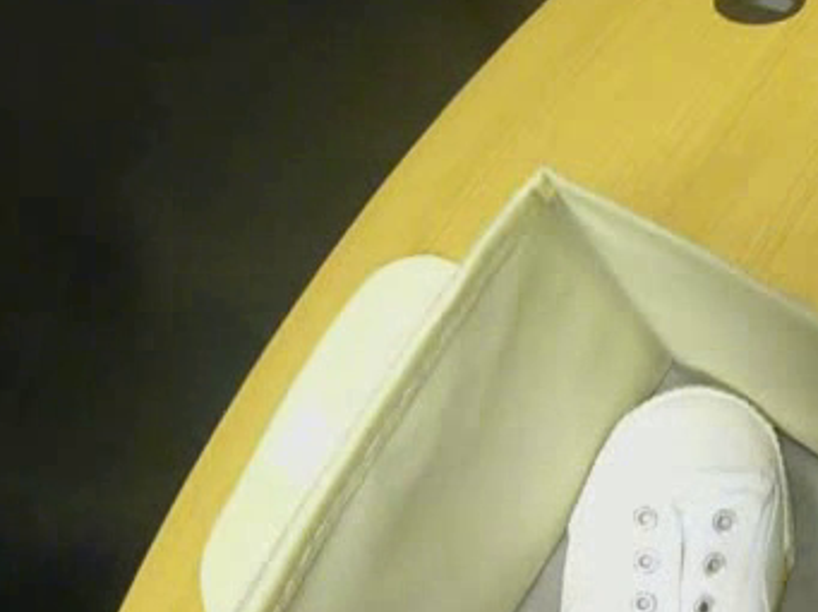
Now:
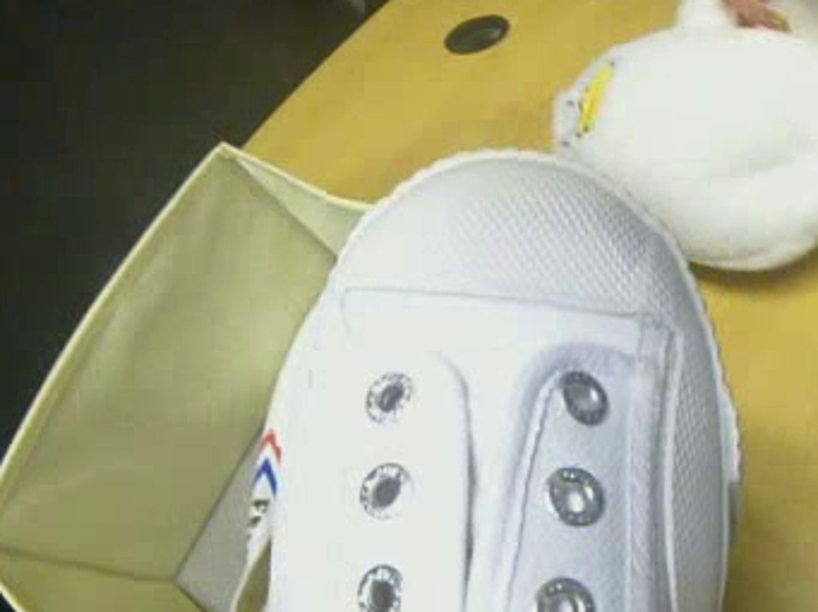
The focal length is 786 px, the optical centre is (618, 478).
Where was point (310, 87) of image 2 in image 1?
[517, 56]
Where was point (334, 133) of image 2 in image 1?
[581, 120]
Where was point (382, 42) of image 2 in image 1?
out of view
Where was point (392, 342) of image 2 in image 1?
moved
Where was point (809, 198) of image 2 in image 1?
out of view
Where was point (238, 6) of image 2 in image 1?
out of view
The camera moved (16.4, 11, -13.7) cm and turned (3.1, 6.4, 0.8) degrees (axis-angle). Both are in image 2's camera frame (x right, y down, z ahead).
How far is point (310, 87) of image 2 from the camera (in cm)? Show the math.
In image 1: (517, 56)
Lens distortion: too large to triangulate
Depth by eye: about 60.8 cm
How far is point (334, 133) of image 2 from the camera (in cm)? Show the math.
In image 1: (581, 120)
Lens distortion: too large to triangulate
Depth by eye: about 57.2 cm
